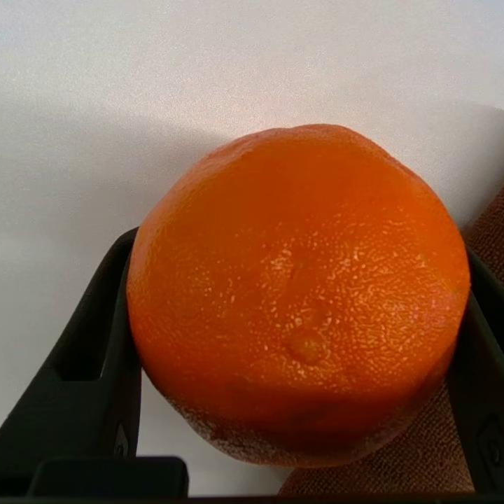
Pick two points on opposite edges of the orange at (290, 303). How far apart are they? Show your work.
True span ≈ 6.3 cm
Opposite edges: (187, 419), (410, 171)
Apparent span = √((410 − 187)² + (419 − 171)²) = 334 px
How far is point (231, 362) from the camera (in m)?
0.07
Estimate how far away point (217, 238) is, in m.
0.08
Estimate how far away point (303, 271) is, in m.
0.07
